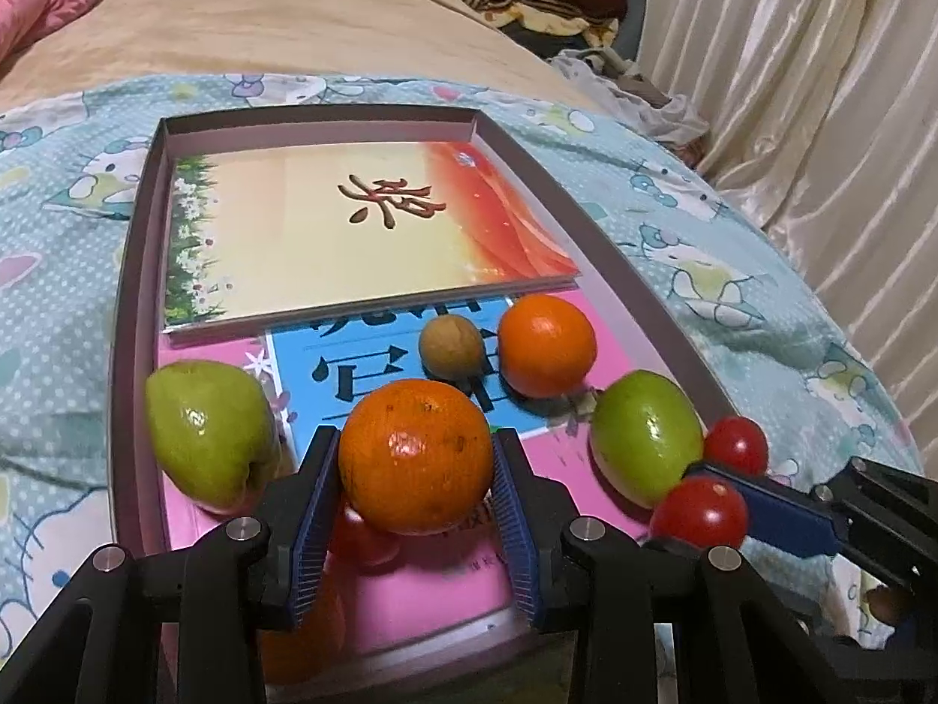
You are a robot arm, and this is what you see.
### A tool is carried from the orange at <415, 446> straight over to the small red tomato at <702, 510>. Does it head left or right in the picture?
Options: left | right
right

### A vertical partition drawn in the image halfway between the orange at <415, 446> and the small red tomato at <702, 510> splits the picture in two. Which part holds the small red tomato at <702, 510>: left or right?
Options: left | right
right

